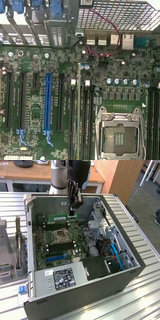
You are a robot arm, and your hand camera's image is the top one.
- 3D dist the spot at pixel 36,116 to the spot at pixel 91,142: 97 mm
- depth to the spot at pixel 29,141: 325 mm
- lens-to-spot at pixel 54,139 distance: 328 mm
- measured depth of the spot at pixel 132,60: 355 mm
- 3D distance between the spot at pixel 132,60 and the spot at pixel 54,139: 180 mm
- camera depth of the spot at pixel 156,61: 358 mm
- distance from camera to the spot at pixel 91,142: 330 mm
